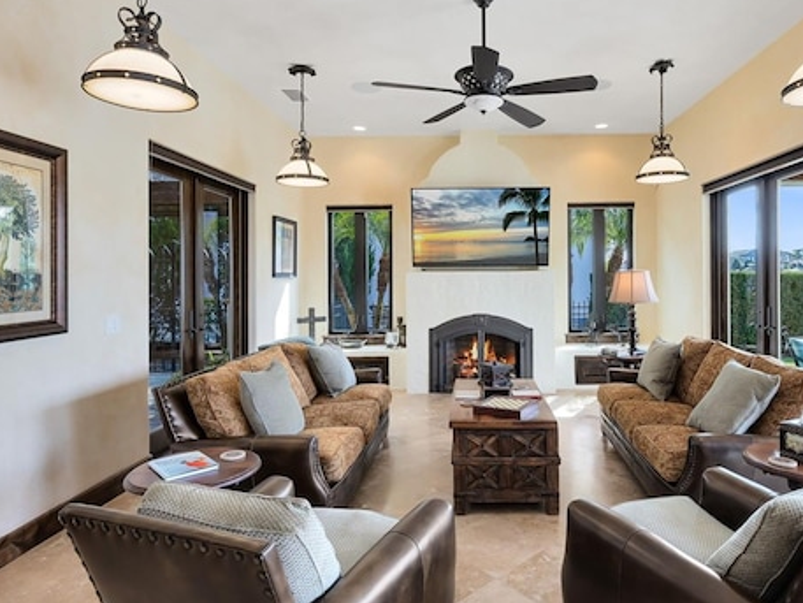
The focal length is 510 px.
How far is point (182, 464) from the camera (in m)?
2.29
